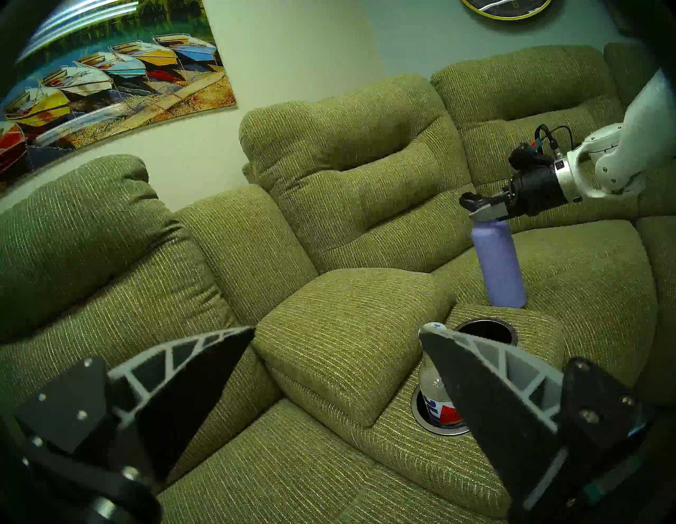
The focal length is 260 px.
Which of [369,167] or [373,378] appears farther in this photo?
[369,167]

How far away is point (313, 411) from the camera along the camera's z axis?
17.01 inches

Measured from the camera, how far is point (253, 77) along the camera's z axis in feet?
3.287

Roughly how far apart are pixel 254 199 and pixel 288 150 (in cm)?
17.7

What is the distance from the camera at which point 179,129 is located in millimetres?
843

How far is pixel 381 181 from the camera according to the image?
2.579 ft

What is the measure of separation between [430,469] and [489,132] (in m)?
1.000

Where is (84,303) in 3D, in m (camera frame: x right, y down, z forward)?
(-0.486, 0.083, 0.410)

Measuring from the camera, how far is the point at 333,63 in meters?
1.265

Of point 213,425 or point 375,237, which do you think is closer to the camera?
point 213,425

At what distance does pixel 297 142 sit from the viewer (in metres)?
0.717

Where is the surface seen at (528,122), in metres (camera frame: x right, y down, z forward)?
(0.685, -0.492, 0.793)

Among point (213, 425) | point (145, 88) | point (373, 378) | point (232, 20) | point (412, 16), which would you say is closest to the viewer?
point (373, 378)

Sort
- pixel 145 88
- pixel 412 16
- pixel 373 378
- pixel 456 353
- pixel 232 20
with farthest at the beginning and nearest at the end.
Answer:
pixel 412 16, pixel 232 20, pixel 145 88, pixel 373 378, pixel 456 353

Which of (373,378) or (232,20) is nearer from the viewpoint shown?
(373,378)

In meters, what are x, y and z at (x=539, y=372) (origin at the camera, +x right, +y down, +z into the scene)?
(0.057, 0.032, 0.063)

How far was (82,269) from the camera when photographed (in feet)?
1.304

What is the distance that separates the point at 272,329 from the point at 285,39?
4.359 ft

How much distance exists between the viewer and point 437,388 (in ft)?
0.985

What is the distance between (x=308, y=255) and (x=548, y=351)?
639 millimetres

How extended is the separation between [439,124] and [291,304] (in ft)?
2.574

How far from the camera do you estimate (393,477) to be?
1.023ft

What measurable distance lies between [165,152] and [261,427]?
0.906m
